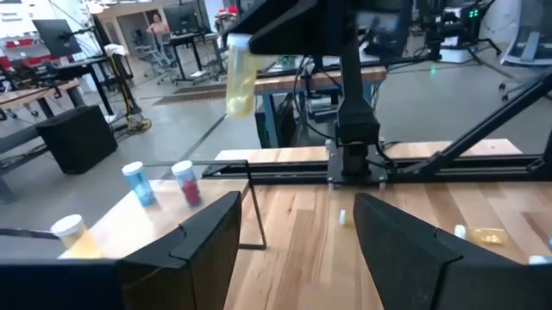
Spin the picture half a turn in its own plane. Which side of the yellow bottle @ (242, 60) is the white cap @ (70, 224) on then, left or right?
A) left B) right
B)
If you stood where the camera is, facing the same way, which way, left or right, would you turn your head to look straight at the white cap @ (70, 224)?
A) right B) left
B)
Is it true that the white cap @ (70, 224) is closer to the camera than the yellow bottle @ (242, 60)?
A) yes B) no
B)
